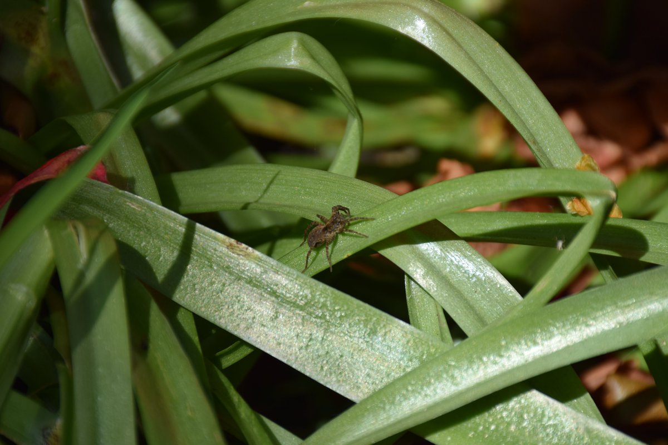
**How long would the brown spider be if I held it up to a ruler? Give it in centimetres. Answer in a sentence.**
I'd put the brown spider at 2.1 cm.

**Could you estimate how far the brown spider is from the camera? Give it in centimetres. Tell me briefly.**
Around 22.6 cm.

